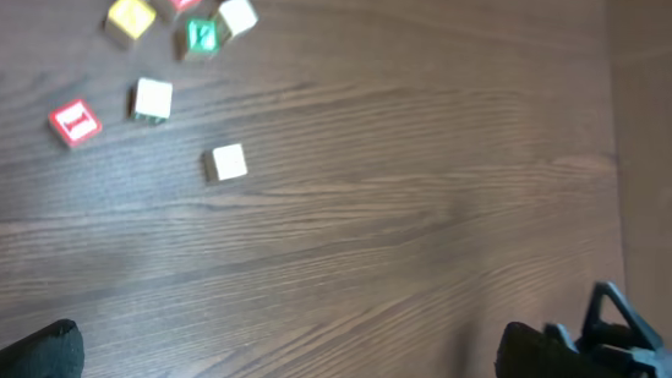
Question: What side-to-side motion aligns the claw with the red-printed cube seen at (75,121)?
Answer: It comes to 16.8 cm left.

Question: Measure the gap from the fingertips to the yellow-topped cube seen at (131,14).
Answer: 33.9 cm.

Question: How far forward, along the gripper's axis, is the red-printed cube seen at (75,121) from the tips of the jaws?
Answer: The red-printed cube seen at (75,121) is 24.4 cm ahead.

